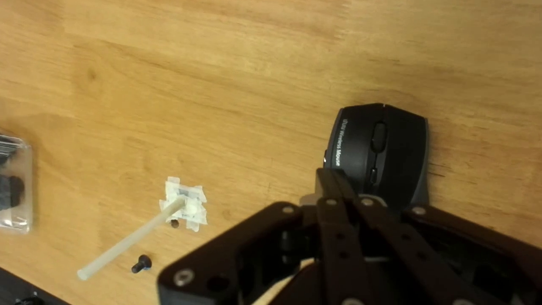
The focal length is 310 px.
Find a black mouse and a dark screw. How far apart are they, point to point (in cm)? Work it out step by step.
Black mouse: at (379, 140), depth ≈ 18.7 cm
Dark screw: at (144, 264), depth ≈ 30.5 cm
Difference in the image plane ≈ 22.3 cm
Depth difference = 30.5 - 18.7 = 11.8 cm
Straight-line distance = sqrt(difference in the image plane^2 + depth difference^2) = sqrt(22.3^2 + 11.8^2) = 25.2 cm
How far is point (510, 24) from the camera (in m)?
0.175
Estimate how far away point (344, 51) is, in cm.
20.8
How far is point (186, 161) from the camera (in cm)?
27.0
